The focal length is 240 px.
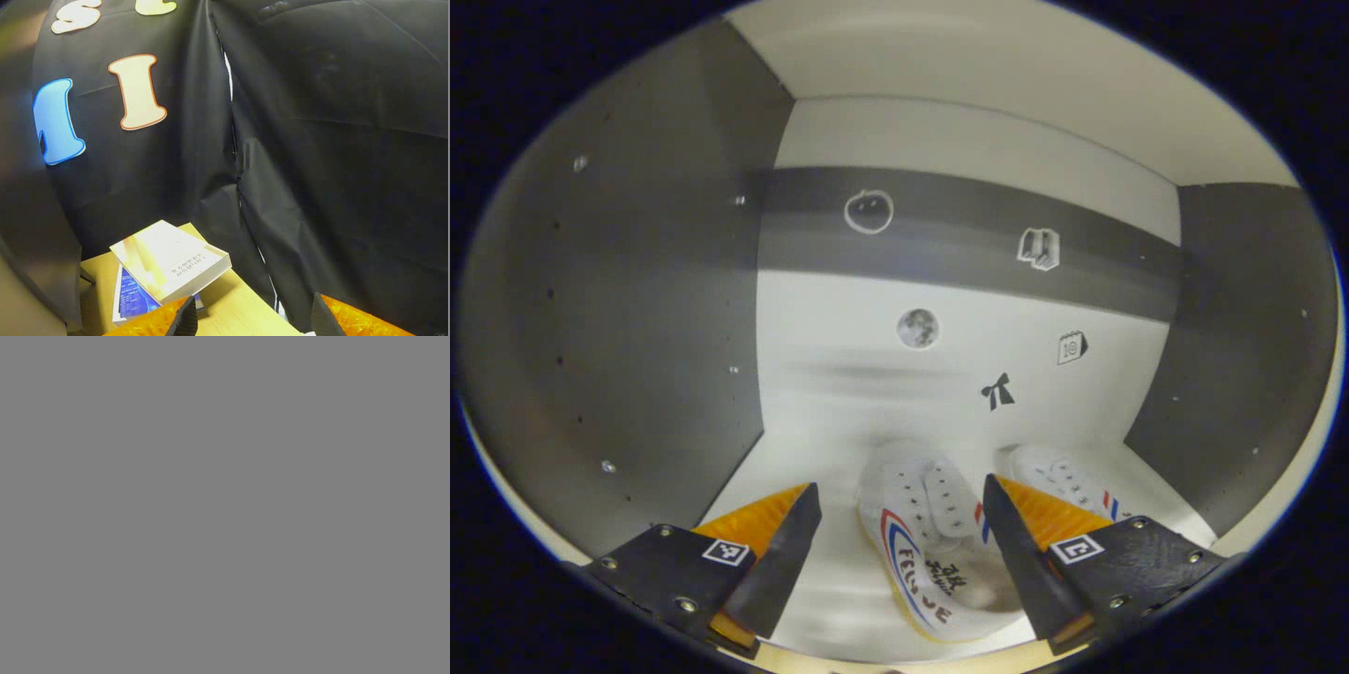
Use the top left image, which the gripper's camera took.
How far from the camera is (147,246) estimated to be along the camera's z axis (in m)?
0.455

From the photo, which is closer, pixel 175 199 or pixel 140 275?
pixel 140 275

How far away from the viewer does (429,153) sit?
31.3 centimetres

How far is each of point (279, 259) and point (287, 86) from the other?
63.5 cm

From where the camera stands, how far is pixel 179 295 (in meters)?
0.332

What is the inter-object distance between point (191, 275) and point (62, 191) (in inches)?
19.40

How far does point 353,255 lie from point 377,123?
39.2cm

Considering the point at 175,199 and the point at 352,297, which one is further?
the point at 175,199

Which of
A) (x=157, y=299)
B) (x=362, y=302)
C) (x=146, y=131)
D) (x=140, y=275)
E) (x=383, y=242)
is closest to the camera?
(x=157, y=299)

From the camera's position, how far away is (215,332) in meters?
0.320

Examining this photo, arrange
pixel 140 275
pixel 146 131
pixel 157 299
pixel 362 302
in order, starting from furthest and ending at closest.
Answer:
pixel 146 131 > pixel 362 302 > pixel 140 275 > pixel 157 299

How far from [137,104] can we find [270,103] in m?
0.425

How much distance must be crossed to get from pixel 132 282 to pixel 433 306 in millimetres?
723

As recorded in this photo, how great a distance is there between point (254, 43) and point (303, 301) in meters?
1.024

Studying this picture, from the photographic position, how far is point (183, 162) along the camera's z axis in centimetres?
86.2

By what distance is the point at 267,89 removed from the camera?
66.1cm

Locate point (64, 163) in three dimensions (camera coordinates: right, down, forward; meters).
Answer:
(-0.469, -0.039, 0.570)

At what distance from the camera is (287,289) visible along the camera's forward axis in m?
0.716

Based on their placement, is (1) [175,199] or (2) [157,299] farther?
(1) [175,199]

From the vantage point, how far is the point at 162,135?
0.799 m

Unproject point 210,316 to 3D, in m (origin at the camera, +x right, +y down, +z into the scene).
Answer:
(-0.035, 0.316, 0.360)

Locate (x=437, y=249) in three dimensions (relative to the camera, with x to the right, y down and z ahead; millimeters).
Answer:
(447, 173, 306)

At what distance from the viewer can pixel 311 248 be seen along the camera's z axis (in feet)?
2.114
